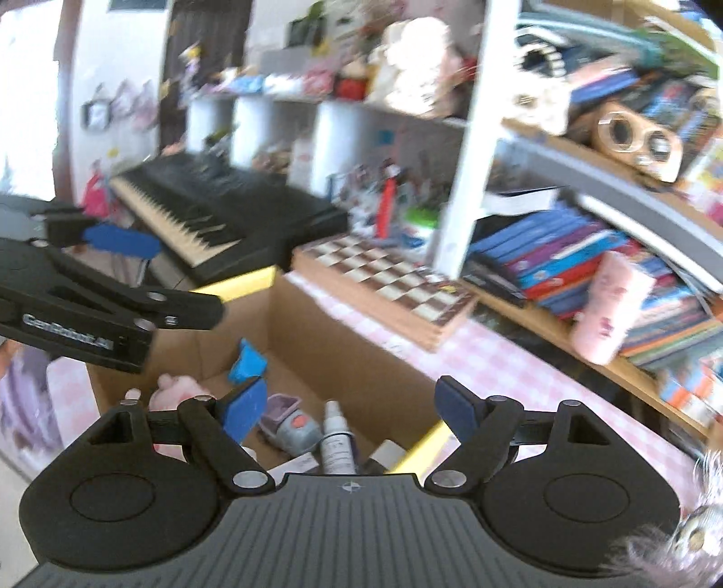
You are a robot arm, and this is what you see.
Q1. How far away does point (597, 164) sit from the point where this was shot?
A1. 34.9cm.

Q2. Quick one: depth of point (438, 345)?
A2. 45.4cm.

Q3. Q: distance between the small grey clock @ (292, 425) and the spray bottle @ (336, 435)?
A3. 4.0cm.

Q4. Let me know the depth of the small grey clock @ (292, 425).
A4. 27.4cm.

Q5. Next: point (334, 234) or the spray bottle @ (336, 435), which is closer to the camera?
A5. The spray bottle @ (336, 435).

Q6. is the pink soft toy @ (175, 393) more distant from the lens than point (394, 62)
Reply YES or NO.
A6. NO.

